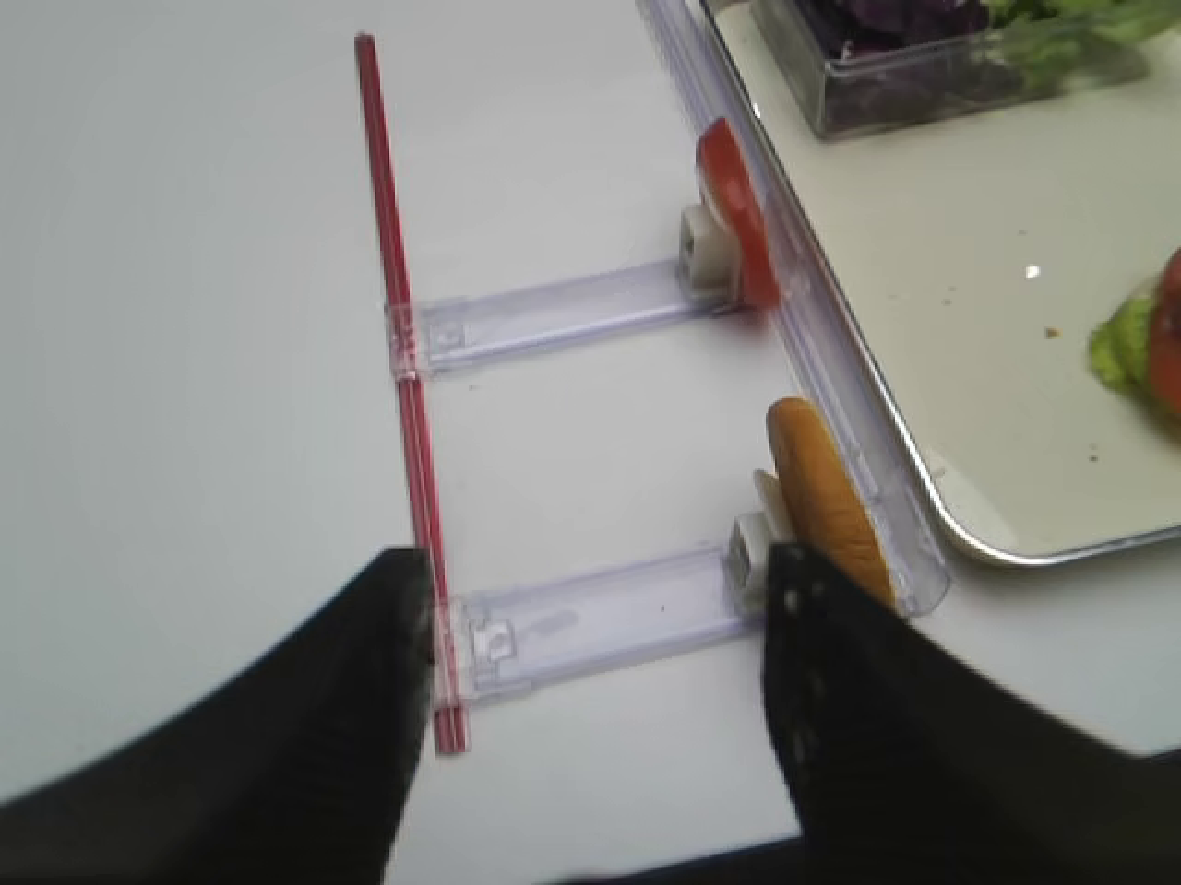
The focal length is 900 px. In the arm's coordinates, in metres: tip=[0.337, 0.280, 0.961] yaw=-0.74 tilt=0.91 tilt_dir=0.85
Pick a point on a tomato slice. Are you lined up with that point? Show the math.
Tomato slice: pixel (720, 155)
Spot straight below the gripper: (610, 808)
Error right in the image ≈ 0.049 m
Error up in the image ≈ 0.236 m
Image right, in the arm's axes = (cos(yaw), sin(yaw)) = (cos(-0.74), sin(-0.74)) = (0.738, -0.674)
Image up, in the arm's axes = (-sin(yaw), cos(yaw)) = (0.674, 0.738)
Move = error right * image right + error up * image up = 0.049 * (0.738, -0.674) + 0.236 * (0.674, 0.738) = (0.195, 0.141) m
Goal = tip + move = (0.337, 0.280) + (0.195, 0.141) = (0.532, 0.421) m
Distance to move = sqrt(0.195^2 + 0.141^2) = 0.241 m
Lined up (within 0.02 m)? 0.241 >= 0.02, so no
